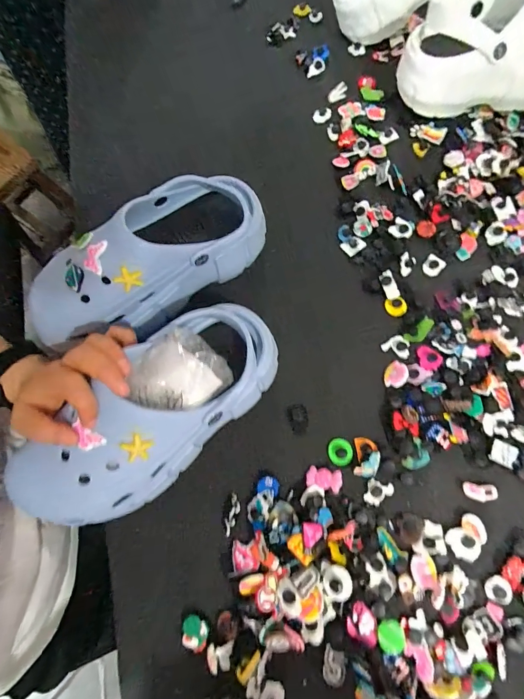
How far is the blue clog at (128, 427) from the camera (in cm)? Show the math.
Edge pixels: (35, 516), (258, 316)
True size: about 26.2 cm
Size in the image = sqrt((258 - 35)^2 + (516 - 316)^2) = 300 px
Focal length: about 360 px
Distance from the camera = focal length * true size / size in the image = 360 * 26.2 / 300 = 31.4 cm
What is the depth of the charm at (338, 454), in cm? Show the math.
Edge pixels: (340, 437), (340, 468)
True size: about 3.1 cm
Size in the image = 468 - 437 = 31 px
Distance from the camera = focal length * true size / size in the image = 360 * 3.1 / 31 = 36.0 cm
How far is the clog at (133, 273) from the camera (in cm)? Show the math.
Edge pixels: (34, 337), (256, 193)
True size: about 26.9 cm
Size in the image = sqrt((256 - 34)^2 + (337 - 193)^2) = 265 px
Distance from the camera = focal length * true size / size in the image = 360 * 26.9 / 265 = 36.5 cm
